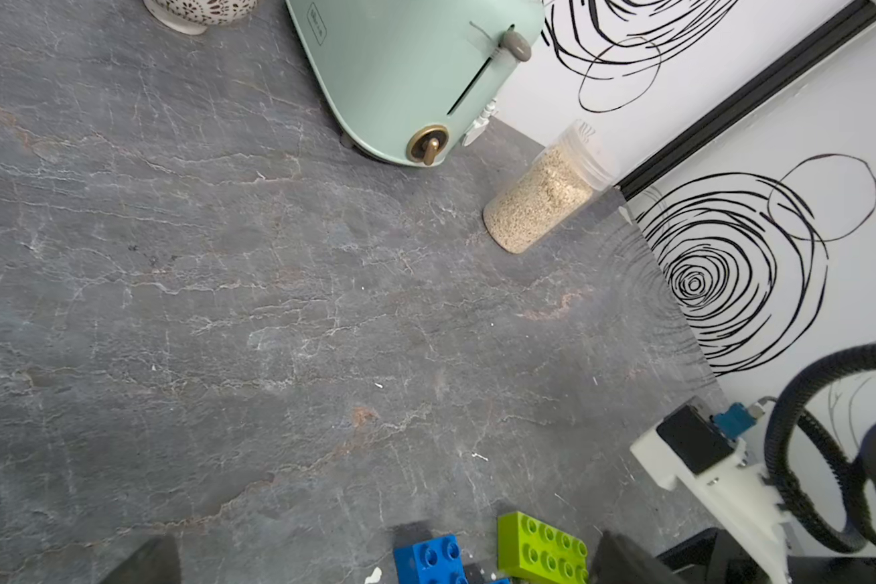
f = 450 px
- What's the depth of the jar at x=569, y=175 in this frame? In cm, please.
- 42.3 centimetres.
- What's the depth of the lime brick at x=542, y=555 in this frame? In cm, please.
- 28.6 centimetres.
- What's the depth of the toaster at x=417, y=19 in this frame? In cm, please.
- 32.4 centimetres.
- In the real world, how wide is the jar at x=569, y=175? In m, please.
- 0.059 metres.
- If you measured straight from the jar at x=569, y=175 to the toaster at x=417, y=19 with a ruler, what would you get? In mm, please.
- 197 millimetres.
